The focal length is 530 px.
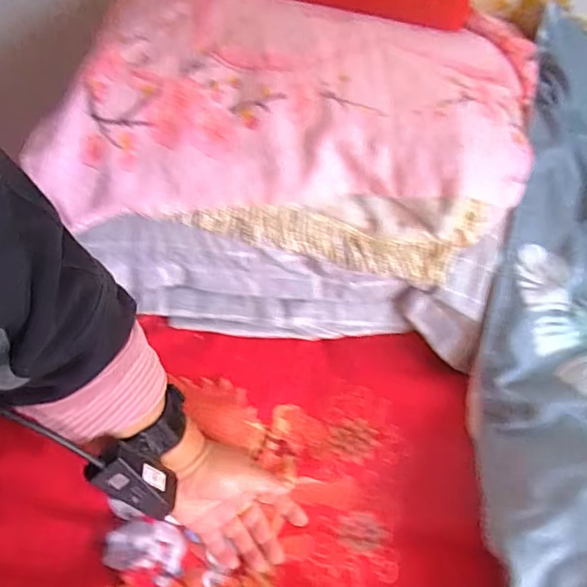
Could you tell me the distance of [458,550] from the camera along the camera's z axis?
492 mm

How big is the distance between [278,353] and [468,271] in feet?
0.709

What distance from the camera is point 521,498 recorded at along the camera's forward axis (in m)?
0.457

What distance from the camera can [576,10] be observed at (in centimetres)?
58.3

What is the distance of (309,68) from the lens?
46.6 centimetres

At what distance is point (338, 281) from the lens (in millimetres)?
564

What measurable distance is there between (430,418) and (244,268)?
0.247 meters

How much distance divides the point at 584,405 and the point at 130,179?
1.590 feet

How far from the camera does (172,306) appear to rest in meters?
0.591

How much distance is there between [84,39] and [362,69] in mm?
463

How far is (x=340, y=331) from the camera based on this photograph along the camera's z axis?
1.949ft

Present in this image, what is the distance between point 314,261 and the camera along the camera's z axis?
54.8 cm

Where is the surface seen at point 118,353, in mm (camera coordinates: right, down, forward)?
(-122, 42, 369)

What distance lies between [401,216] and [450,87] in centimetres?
12.0

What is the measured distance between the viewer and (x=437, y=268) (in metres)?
0.520

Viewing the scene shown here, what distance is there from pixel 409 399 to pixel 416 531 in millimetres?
125

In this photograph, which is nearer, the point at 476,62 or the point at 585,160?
the point at 476,62

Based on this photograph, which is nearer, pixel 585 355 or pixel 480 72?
pixel 480 72

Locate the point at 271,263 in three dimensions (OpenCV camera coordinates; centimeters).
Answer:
(-2.3, -3.1, 54.9)

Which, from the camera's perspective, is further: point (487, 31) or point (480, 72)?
point (487, 31)

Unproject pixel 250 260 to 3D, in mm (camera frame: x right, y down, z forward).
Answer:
(-45, -35, 548)
